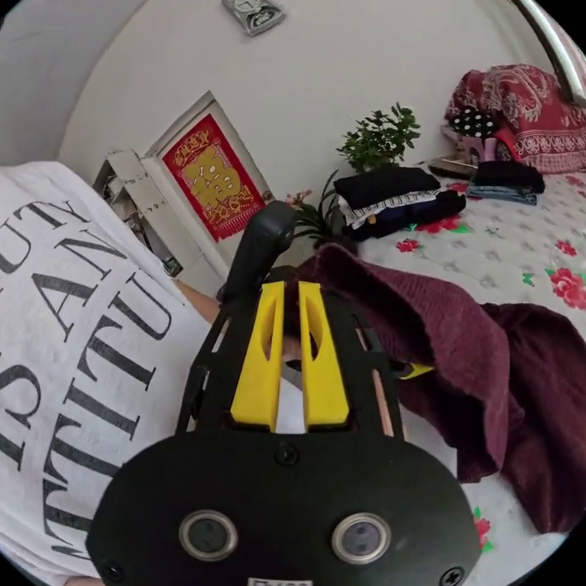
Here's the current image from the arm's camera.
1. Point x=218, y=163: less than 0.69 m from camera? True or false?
False.
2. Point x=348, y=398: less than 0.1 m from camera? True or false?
True.
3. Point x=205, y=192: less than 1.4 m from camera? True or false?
False.
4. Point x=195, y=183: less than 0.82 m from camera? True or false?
False.
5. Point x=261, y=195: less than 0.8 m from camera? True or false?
False.
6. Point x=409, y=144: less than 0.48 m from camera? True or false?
False.
